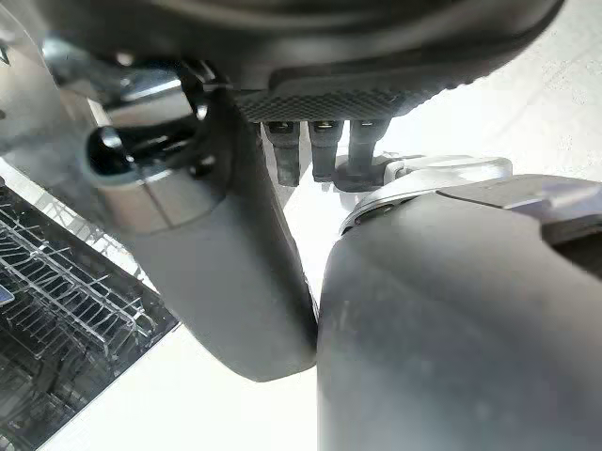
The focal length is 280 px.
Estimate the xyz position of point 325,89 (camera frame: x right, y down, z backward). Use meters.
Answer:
(0.005, -0.028, -0.054)

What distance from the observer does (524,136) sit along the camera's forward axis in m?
0.605

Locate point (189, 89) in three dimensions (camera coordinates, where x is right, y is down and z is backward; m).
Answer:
(-0.017, -0.023, -0.045)

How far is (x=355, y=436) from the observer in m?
0.063

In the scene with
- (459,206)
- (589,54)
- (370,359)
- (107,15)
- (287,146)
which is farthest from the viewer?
(589,54)

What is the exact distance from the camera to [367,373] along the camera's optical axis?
64mm

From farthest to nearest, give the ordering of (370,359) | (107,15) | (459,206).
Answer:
(459,206), (370,359), (107,15)

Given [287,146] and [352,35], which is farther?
[287,146]

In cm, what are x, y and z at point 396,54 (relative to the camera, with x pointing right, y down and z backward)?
(1.5, -2.9, -4.5)

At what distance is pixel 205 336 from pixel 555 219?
10.2cm

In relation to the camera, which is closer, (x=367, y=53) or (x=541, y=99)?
(x=367, y=53)

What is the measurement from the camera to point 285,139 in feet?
0.417

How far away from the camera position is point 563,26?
1.796ft

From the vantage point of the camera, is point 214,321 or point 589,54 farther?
point 589,54

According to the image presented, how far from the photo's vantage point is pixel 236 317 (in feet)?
0.219

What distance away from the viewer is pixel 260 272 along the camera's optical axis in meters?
0.062

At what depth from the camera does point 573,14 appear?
1.765 ft

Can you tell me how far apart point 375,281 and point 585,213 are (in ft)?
0.223

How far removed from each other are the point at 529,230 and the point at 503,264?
18mm

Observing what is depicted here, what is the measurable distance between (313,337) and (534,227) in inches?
2.60

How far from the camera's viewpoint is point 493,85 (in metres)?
0.599

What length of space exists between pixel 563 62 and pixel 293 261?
2.608 ft

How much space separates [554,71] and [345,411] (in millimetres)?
797
